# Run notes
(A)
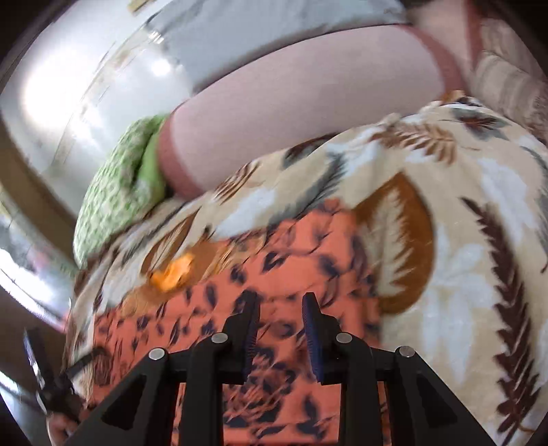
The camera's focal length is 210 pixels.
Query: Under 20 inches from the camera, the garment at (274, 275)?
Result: yep
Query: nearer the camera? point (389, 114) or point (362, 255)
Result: point (362, 255)
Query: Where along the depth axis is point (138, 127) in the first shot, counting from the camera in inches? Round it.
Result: 19 inches
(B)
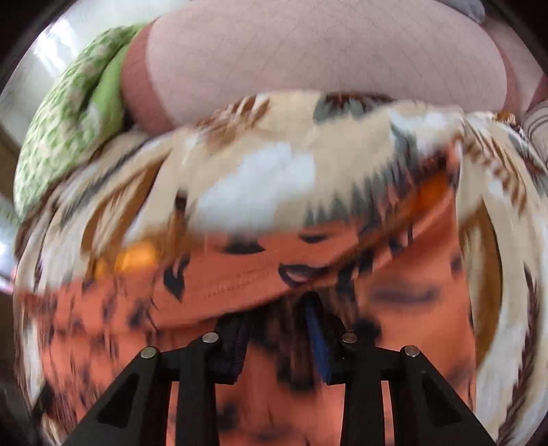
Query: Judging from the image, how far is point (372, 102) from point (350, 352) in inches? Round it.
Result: 12 inches
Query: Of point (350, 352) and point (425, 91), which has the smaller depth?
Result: point (350, 352)
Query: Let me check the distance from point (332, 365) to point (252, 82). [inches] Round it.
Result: 12 inches
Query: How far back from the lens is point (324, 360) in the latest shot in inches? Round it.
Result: 3 inches
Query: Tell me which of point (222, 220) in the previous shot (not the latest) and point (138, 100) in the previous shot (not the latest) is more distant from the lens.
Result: point (138, 100) in the previous shot (not the latest)
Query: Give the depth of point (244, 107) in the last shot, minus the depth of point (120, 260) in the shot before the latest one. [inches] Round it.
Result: -7 inches
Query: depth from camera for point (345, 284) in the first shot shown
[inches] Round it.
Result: 6 inches
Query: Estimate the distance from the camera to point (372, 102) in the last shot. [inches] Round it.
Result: 9 inches
